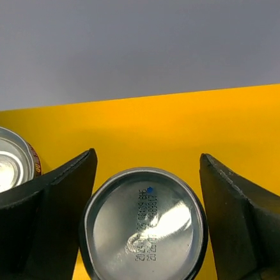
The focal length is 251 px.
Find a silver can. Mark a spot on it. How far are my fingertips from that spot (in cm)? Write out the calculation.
Where the fingertips would meet: at (147, 158), depth ~ 14.9 cm
Silver can: at (143, 224), depth ~ 10.3 cm
Ahead = object depth - fingertip depth = 10.3 - 14.9 = -4.6 cm
Right of the fingertips ~ 0.0 cm
Down from the fingertips ~ 2.2 cm
Total distance = sqrt(ahead**2 + right**2 + down**2) = sqrt((-4.6)**2 + 0.0**2 + 2.2**2) = 5.1 cm
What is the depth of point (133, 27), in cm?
37.5
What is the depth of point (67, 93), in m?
0.491
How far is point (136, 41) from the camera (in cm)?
39.7
